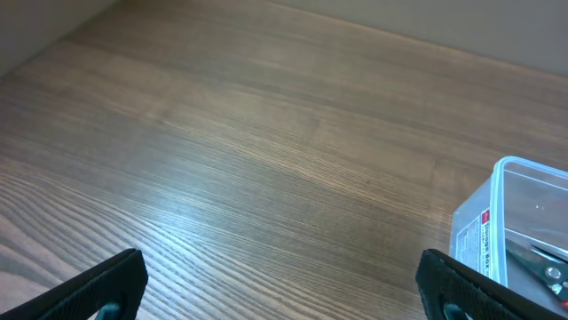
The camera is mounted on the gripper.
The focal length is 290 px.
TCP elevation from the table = 20.6 centimeters
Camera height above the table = 30.3 centimeters
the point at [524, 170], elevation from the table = 9.4 centimeters
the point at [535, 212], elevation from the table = 4.0 centimeters
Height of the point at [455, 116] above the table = 0.0 centimeters
